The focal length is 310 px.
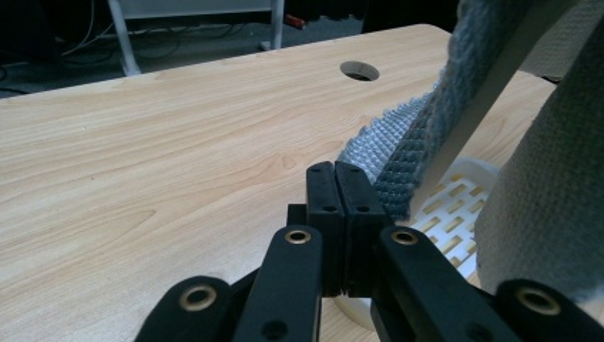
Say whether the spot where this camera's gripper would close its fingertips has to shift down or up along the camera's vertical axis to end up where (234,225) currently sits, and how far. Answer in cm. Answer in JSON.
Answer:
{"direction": "down", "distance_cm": 2.9}

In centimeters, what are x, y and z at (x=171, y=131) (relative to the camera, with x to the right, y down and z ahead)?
(-10.7, -3.2, 25.5)

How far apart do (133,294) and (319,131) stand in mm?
190

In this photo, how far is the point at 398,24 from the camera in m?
1.313

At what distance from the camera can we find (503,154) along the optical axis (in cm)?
29.8

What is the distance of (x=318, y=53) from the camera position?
1.301 feet

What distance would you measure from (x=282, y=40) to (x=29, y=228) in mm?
1933

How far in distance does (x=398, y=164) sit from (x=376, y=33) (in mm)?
418

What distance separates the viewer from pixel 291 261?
6.3 centimetres

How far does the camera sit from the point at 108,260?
0.572ft

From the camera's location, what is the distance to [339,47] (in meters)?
0.420

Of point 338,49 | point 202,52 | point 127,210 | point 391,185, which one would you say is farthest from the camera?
point 202,52

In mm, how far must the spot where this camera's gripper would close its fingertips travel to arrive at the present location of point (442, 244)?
124

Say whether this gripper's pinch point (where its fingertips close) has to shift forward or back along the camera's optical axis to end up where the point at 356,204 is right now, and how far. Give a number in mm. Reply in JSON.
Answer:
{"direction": "back", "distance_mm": 29}

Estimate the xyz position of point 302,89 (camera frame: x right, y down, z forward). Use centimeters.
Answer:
(0.2, -8.7, 33.0)

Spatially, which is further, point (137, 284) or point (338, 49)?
point (338, 49)

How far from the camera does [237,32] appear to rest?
1.883 meters

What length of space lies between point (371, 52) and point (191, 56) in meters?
1.426

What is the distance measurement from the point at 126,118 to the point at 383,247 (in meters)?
0.259

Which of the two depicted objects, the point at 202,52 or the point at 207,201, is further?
the point at 202,52

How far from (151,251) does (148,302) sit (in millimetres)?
31

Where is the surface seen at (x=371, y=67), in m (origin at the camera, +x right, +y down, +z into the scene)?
(0.090, -0.132, 0.394)

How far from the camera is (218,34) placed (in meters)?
1.827

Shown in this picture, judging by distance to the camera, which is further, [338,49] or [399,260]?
[338,49]

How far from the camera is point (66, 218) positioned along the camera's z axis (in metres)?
0.188

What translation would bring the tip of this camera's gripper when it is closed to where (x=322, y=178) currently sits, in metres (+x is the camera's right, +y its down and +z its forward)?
(-0.004, -0.004, -0.011)

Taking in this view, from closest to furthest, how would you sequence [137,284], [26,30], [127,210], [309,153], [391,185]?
[391,185]
[137,284]
[127,210]
[309,153]
[26,30]
